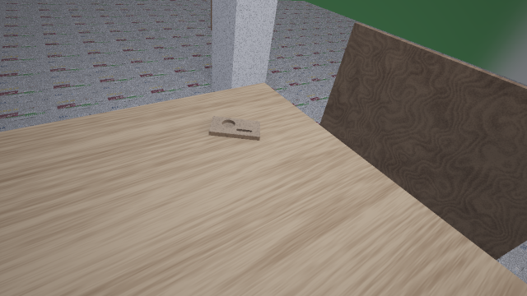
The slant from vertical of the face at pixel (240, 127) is 88°.
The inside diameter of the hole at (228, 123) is 3 centimetres.
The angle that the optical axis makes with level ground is 40°.
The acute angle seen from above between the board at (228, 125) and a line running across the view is 0°.
